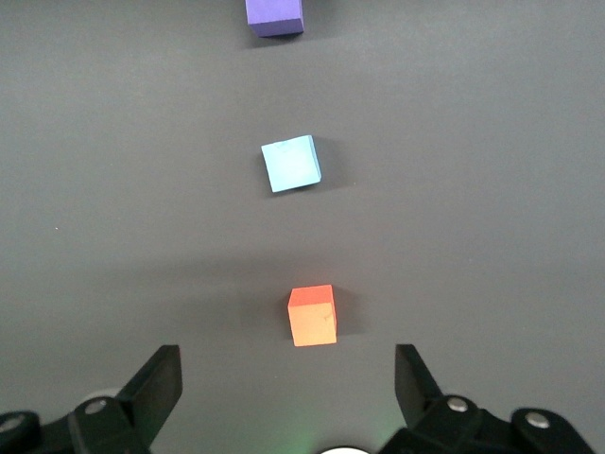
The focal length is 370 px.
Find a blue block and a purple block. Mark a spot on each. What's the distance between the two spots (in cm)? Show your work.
Blue block: at (290, 163), depth ≈ 44.7 cm
Purple block: at (275, 16), depth ≈ 41.1 cm
Offset across the image ≈ 16.1 cm
Depth offset = 44.7 - 41.1 = 3.6 cm
Distance = √(offset across the image² + depth offset²) = √(16.1² + 3.6²) = 16.5 cm
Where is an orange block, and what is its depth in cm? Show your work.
Location: (314, 316)
Edges: (309, 287), (315, 345)
Span in pixels = √((315 - 309)² + (345 - 287)²) = 58 px
Actual span ≈ 8.2 cm
Depth = focal length · actual span / span in pixels = 370 · 8.2 / 58 = 52.3 cm
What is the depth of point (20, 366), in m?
0.629
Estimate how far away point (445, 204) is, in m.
0.505
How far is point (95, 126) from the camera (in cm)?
51.5
